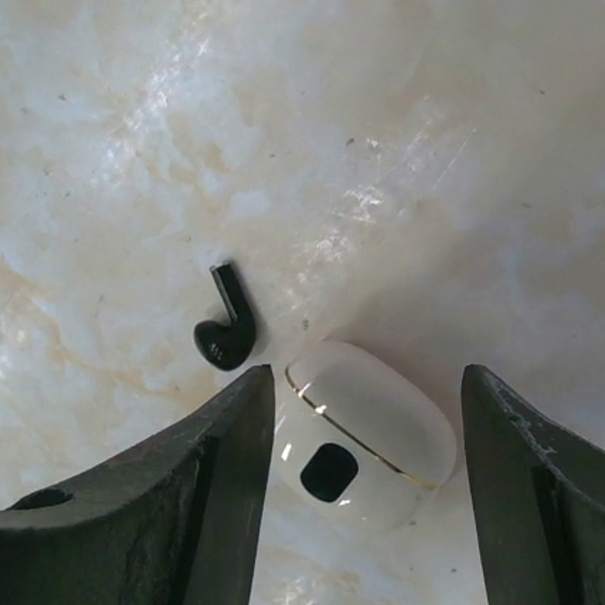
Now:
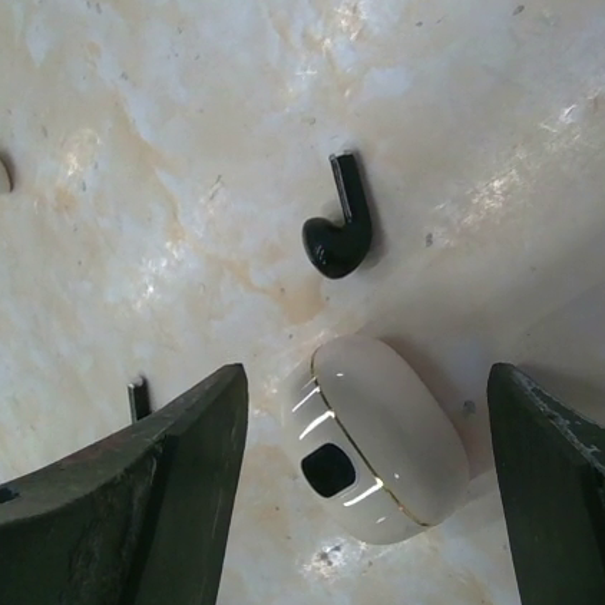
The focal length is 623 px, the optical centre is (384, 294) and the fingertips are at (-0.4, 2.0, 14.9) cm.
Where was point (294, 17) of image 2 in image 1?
[161, 156]
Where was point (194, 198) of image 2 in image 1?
[77, 320]
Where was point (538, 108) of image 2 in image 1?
[377, 213]
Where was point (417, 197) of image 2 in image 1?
[290, 291]
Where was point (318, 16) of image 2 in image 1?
[184, 154]
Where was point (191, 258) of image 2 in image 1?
[79, 376]
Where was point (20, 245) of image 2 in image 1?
out of view
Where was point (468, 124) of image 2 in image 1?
[323, 229]
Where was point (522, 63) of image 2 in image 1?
[359, 180]
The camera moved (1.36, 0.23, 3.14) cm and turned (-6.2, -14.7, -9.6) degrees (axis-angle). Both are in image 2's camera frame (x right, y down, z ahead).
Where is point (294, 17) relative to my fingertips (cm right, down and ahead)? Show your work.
In image 1: (161, 156)
Lens distortion: small
Corrected for the turn = (161, 156) rotated by (6.2, 14.7, 9.6) degrees = (355, 71)
Shift in x = 355 − 294 = 61 px
Pixels from centre = 355 − 384 = -29 px
Depth = (focal length × move right − pixels from centre × move ahead) / shift = (623 × 1.36 − (-29) × 3.14) / 61 = (847.28 − (-91.06)) / 61 = 938.34 / 61 = 15.4 cm
Right of the camera = (x − centre x) × depth / focal length = (294 − 384) × 15.4 / 623 = -2.2 cm
Down from the camera = (y − centre y) × depth / focal length = (17 − 294) × 15.4 / 623 = -6.8 cm
From the fingertips = (right, down, depth) − fingertips = (-2.2, -6.8, 15.4) − (-0.4, 2.0, 14.9) = (-1.8, -8.8, 0.5) cm
Between the fingers? no
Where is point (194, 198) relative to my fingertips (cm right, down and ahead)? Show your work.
In image 1: (77, 320)
Lens distortion: small
Corrected for the turn = (77, 320) rotated by (6.2, 14.7, 9.6) degrees = (261, 218)
Shift in x = 261 − 194 = 67 px
Pixels from centre = 261 − 384 = -123 px
Depth = (focal length × move right − pixels from centre × move ahead) / shift = (623 × 1.36 − (-123) × 3.14) / 67 = (847.28 − (-386.22)) / 67 = 1233.5 / 67 = 18.4 cm
Right of the camera = (x − centre x) × depth / focal length = (194 − 384) × 18.4 / 623 = -5.6 cm
Down from the camera = (y − centre y) × depth / focal length = (198 − 294) × 18.4 / 623 = -2.8 cm
From the fingertips = (right, down, depth) − fingertips = (-5.6, -2.8, 18.4) − (-0.4, 2.0, 14.9) = (-5.2, -4.8, 3.5) cm
Between the fingers? no
